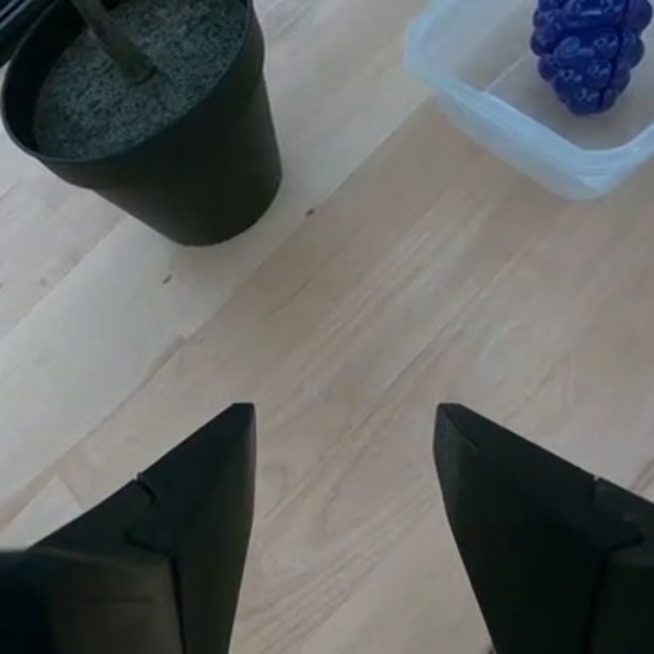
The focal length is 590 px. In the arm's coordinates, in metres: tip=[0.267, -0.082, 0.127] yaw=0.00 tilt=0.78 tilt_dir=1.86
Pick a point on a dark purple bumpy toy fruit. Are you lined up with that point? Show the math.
Dark purple bumpy toy fruit: pixel (587, 29)
Spot straight below the gripper: (420, 509)
Gap right in the image ≈ 0.090 m
Gap up in the image ≈ 0.191 m
Image right, in the arm's axes = (cos(yaw), sin(yaw)) = (cos(0.00), sin(0.00)) = (1.000, 0.000)
Image up, in the arm's axes = (-sin(yaw), cos(yaw)) = (0.000, 1.000)
Move = gap right × image right + gap up × image up = 0.090 × (1.000, 0.000) + 0.191 × (0.000, 1.000) = (0.090, 0.191) m
Goal = tip + move = (0.267, -0.082) + (0.090, 0.191) = (0.357, 0.109) m
Distance to move = √(0.090² + 0.191²) = 0.211 m
Lined up (within 0.02 m)? 0.211 ≥ 0.02, so no
